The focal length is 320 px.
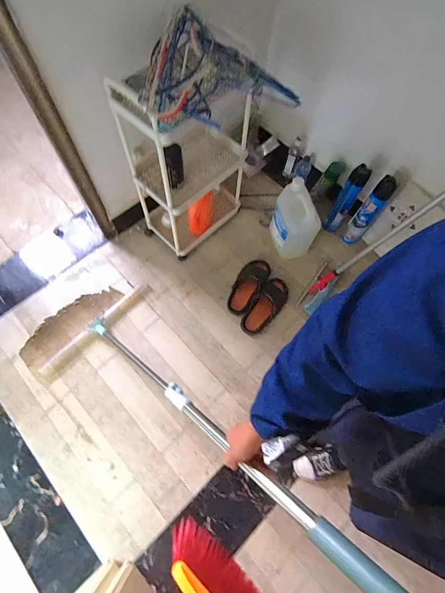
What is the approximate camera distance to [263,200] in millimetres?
1371

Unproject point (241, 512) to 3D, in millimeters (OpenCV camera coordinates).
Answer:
(59, 657, 979)

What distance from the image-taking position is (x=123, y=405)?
3.549 feet

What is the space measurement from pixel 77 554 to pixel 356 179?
145.5 centimetres

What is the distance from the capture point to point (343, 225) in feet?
4.291

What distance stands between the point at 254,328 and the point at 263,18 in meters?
0.961

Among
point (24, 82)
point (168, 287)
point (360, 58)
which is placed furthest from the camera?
point (168, 287)

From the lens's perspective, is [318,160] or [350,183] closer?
[350,183]

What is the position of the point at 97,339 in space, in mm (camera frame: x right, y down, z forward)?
(-451, 154, 1136)

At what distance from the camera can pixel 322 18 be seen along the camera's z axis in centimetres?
81.0

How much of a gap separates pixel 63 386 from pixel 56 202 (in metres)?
0.813

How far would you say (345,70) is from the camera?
0.975 m

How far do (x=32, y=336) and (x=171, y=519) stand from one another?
777 millimetres

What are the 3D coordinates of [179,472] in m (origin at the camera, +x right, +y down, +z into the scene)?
(-0.135, 0.553, 1.004)

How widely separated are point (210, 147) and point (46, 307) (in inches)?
33.54

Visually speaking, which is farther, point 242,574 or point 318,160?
point 318,160

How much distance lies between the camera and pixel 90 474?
39.50 inches

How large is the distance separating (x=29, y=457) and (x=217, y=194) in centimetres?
114.7

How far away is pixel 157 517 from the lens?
0.962 meters

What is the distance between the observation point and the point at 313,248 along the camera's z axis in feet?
4.487

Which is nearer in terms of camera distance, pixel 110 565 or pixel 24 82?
pixel 24 82

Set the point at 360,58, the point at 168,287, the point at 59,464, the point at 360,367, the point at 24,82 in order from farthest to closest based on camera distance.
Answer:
1. the point at 168,287
2. the point at 59,464
3. the point at 360,58
4. the point at 24,82
5. the point at 360,367

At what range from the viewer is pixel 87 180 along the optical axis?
101.7cm
